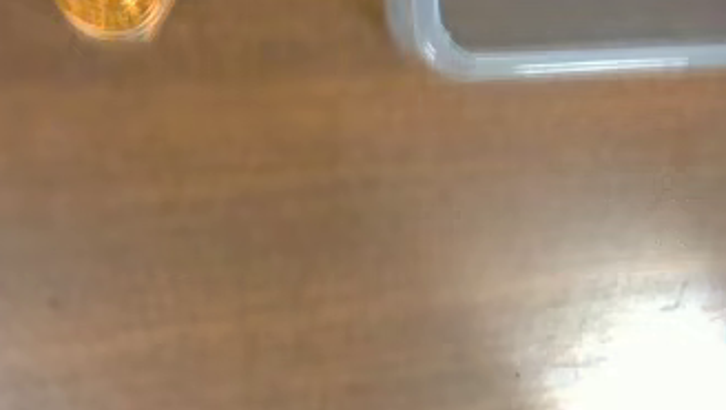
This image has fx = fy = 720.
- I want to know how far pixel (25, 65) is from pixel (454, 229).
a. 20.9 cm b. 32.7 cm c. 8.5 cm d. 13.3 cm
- a
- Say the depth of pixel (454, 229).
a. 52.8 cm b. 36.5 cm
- b
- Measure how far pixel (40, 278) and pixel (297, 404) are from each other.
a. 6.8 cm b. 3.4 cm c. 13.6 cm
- c
